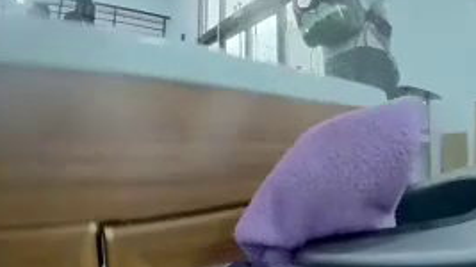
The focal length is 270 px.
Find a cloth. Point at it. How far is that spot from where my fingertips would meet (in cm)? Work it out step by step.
Where the fingertips would meet: at (259, 254), depth: about 11.0 cm
Cloth: at (341, 178), depth: about 10.4 cm
Ahead = object depth - fingertip depth = 10.4 - 11.0 = -0.6 cm
Right of the fingertips: about 3.3 cm
Down from the fingertips: about -3.4 cm
Distance = sqrt(ahead^2 + right^2 + down^2) = sqrt((-0.6)^2 + 3.3^2 + (-3.4)^2) = 4.8 cm
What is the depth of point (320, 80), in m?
0.23
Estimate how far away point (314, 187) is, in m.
0.11
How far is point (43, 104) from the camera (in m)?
0.11
